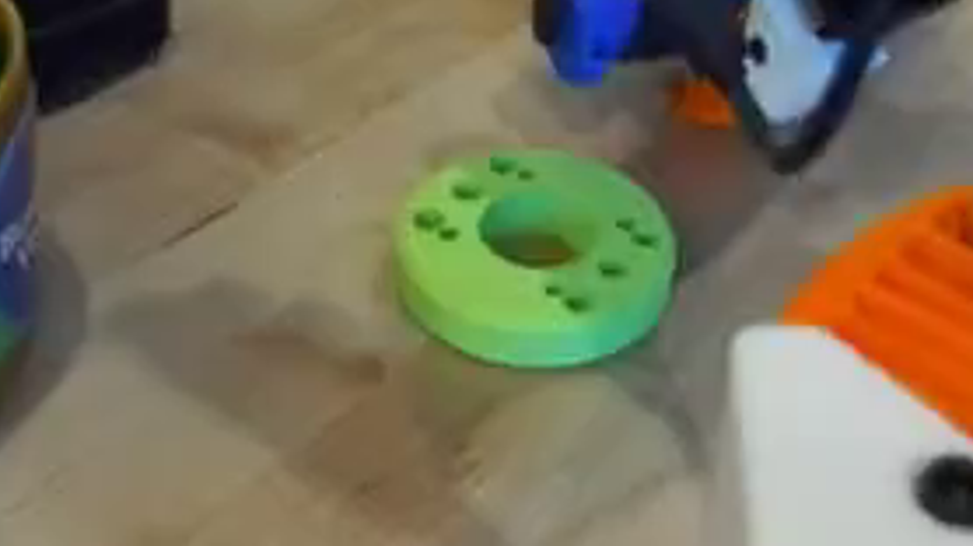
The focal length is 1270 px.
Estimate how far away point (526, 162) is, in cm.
43.2
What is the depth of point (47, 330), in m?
0.370
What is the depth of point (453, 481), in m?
0.348
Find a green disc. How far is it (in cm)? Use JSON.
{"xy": [533, 239], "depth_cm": 42.2}
